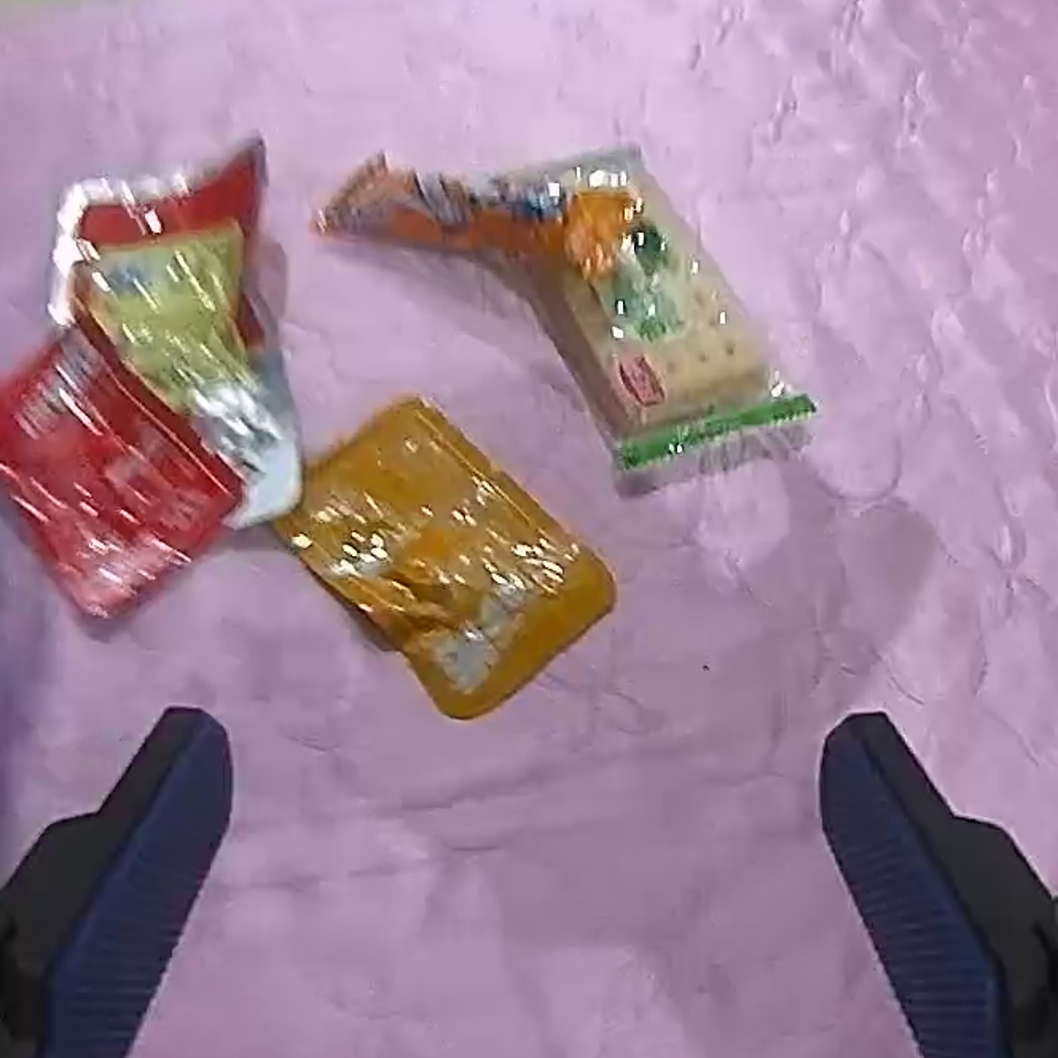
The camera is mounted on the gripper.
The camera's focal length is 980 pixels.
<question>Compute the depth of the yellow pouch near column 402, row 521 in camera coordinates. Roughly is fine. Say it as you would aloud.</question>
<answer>Twenty-seven centimetres</answer>
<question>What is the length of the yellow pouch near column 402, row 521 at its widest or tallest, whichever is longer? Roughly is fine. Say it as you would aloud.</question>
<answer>Eight centimetres</answer>
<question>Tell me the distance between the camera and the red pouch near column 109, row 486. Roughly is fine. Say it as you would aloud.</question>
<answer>Twenty-six centimetres</answer>
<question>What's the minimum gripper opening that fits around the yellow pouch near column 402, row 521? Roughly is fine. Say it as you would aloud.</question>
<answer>Six centimetres</answer>
